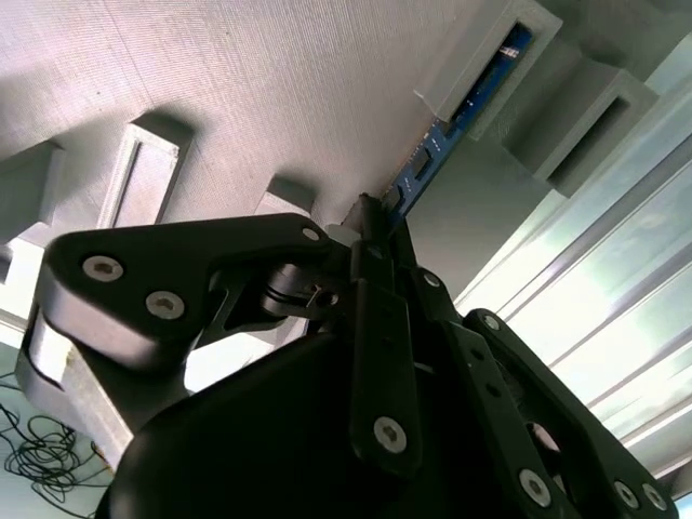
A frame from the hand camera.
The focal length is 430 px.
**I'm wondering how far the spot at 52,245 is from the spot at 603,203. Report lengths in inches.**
7.0 in.

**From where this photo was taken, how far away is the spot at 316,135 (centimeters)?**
14.6 cm.

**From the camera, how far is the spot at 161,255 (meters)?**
0.082 m.

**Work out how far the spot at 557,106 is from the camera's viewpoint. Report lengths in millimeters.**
136 mm.

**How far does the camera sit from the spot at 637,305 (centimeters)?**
19.0 cm.

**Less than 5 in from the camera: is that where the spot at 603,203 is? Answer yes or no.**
No.

